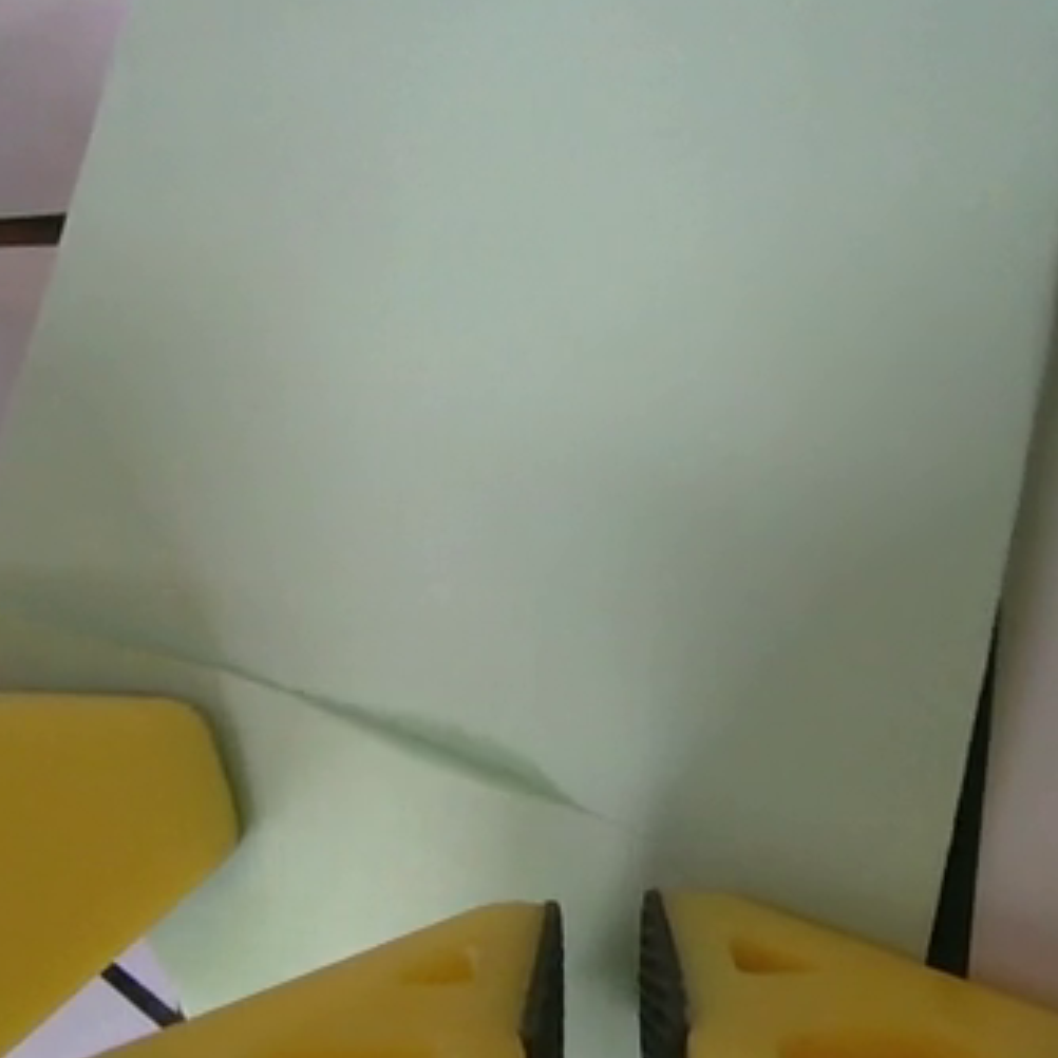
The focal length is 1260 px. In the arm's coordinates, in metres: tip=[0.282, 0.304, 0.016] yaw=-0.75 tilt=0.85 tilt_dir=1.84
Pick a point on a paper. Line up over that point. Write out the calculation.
Paper: pixel (524, 400)
Going straight down, the gripper lands at: (647, 945)
Gap right in the picture ≈ -0.011 m
Gap up in the picture ≈ 0.042 m
Picture right, in the arm's axes = (cos(yaw), sin(yaw)) = (cos(-0.75), sin(-0.75)) = (0.732, -0.682)
Picture up, in the arm's axes = (-sin(yaw), cos(yaw)) = (0.682, 0.732)
Move = gap right * picture right + gap up * picture up = -0.011 * (0.732, -0.682) + 0.042 * (0.682, 0.732) = (0.021, 0.038) m
Goal = tip + move = (0.282, 0.304) + (0.021, 0.038) = (0.303, 0.342) m
Distance to move = sqrt(0.021^2 + 0.038^2) = 0.043 m
Lined up to begin with (within 0.02 m)? 0.043 >= 0.02, so no
